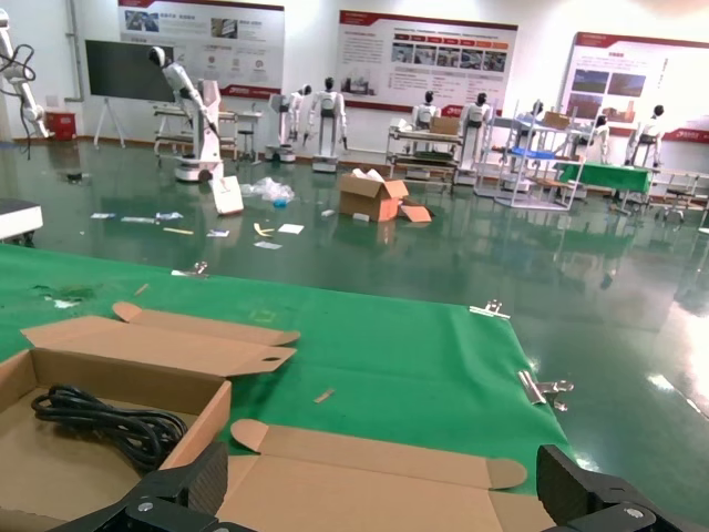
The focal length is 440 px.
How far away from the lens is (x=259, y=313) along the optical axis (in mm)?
734

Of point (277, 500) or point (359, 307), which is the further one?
point (359, 307)

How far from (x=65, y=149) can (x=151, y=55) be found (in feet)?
8.47

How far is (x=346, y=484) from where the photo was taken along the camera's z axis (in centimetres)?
40.1

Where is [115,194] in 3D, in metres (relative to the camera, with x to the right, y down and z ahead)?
(-2.480, -0.766, 4.433)

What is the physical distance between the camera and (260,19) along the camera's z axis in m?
6.12

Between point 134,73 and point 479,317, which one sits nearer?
point 479,317

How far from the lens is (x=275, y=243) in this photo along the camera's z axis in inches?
138.21

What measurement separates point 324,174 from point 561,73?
11.835 ft

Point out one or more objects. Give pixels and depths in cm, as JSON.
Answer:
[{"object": "lid", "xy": [366, 488], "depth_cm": 39.9}]

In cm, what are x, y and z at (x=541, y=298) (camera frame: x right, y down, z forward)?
(125.3, 20.2, 294.4)

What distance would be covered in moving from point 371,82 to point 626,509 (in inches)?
267.09

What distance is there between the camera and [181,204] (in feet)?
14.22

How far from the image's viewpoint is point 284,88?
645.1 centimetres

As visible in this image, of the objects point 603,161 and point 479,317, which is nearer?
point 479,317

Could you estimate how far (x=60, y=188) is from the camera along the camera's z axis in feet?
14.37

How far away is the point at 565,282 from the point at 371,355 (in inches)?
120.68

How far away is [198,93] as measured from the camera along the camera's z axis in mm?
5014
